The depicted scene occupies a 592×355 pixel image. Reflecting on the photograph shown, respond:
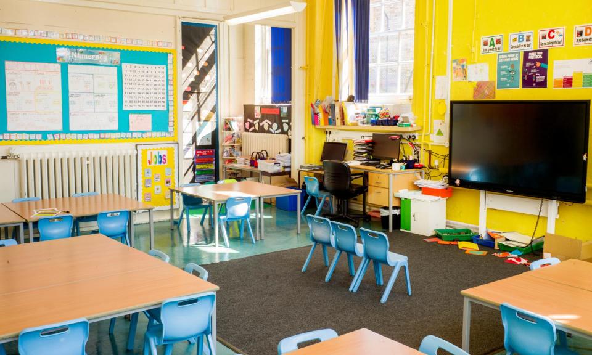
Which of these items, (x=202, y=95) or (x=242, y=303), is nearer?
(x=242, y=303)

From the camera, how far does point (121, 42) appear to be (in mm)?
8227

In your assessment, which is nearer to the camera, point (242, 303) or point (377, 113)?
point (242, 303)

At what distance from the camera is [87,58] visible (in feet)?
26.1

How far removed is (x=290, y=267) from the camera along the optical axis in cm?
643

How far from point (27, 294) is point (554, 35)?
618 cm

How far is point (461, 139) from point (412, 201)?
3.55 ft

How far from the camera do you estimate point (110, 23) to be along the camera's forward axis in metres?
8.11

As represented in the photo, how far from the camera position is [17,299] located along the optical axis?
3.30 m

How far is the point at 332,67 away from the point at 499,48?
327 cm

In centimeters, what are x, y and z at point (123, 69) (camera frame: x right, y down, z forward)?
(-249, -155, 829)

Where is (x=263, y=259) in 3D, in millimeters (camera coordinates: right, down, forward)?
(-384, 959, 6719)

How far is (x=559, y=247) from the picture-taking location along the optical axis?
6160mm

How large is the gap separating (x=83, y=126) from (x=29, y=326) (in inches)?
221

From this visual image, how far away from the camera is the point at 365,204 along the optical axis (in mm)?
8883

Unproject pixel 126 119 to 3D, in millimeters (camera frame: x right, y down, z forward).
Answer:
(-2470, -841, 8414)

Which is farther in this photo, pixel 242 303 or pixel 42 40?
pixel 42 40

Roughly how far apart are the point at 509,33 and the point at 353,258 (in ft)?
11.3

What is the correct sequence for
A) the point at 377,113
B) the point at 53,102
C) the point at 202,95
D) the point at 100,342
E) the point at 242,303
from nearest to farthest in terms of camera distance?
the point at 100,342
the point at 242,303
the point at 53,102
the point at 377,113
the point at 202,95

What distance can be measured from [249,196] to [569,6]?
4375 millimetres

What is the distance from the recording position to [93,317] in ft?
10.1

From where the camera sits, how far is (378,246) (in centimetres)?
539

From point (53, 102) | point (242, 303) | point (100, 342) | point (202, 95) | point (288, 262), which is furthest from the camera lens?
point (202, 95)
